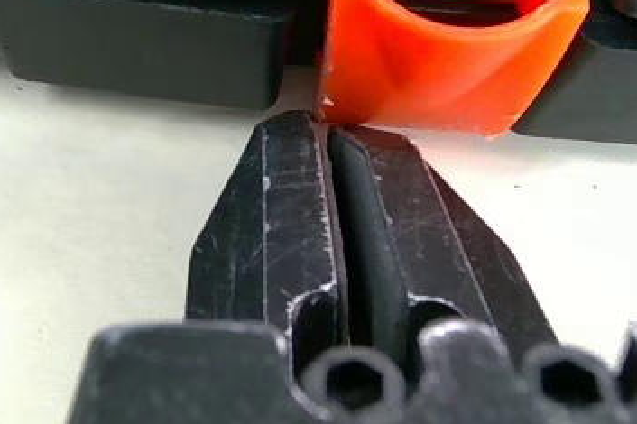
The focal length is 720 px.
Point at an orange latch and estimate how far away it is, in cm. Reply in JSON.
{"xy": [397, 67], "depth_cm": 7.6}
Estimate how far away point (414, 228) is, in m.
0.070
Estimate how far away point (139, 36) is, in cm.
8.6
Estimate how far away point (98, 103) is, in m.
0.112
